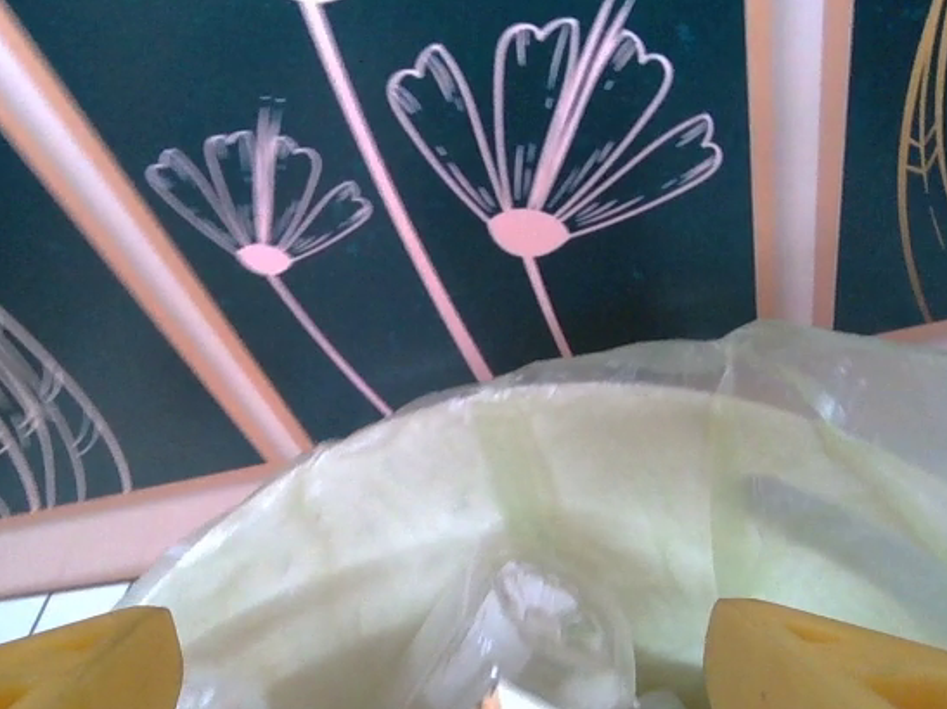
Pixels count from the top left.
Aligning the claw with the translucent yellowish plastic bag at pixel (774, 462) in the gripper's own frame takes 9 centimetres right and 3 centimetres down.
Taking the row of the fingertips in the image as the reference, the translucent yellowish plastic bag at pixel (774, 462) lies above it.
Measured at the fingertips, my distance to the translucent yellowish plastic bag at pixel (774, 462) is 13 centimetres.
